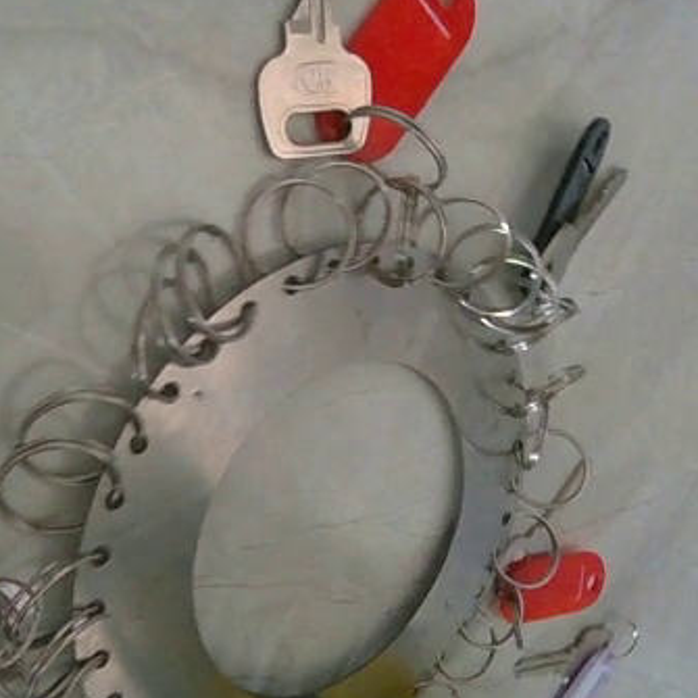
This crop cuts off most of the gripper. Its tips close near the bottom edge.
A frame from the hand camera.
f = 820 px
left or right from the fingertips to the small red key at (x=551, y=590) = right
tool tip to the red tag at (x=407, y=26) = 134 mm
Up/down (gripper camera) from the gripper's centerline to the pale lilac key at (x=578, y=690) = down
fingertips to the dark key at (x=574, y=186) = 165 mm
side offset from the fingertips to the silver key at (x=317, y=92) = right 6 mm
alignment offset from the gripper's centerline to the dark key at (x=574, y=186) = right 75 mm; up 23 mm
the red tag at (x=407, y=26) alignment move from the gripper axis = right 25 mm; up 63 mm
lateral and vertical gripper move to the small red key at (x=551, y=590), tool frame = right 86 mm; down 107 mm
